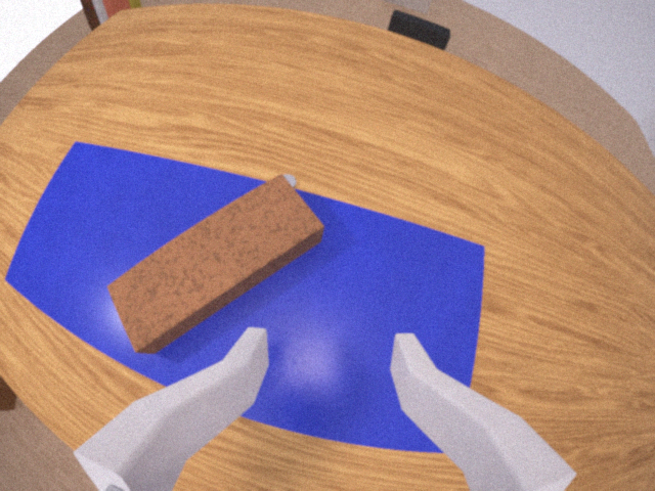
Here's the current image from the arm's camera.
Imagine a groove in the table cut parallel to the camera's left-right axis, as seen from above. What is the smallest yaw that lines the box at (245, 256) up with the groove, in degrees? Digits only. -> 37
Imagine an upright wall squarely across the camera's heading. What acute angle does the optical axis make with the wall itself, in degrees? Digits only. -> 22
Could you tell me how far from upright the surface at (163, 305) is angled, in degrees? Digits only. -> 90
